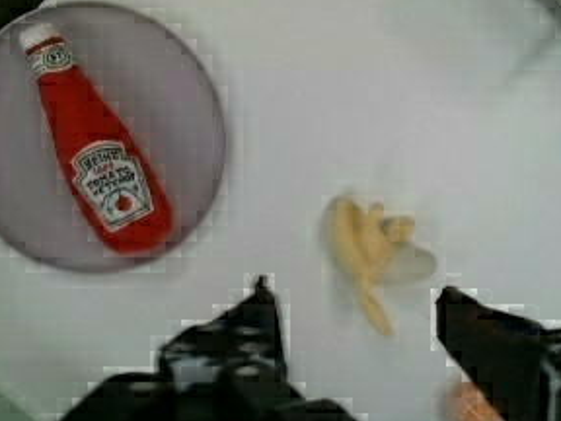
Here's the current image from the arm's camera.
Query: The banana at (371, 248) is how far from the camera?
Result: Estimated at 0.544 m.
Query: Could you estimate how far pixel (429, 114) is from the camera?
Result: I'd estimate 0.551 m.
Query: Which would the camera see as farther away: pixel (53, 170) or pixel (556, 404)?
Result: It's pixel (53, 170).
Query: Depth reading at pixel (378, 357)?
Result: The depth is 0.547 m.
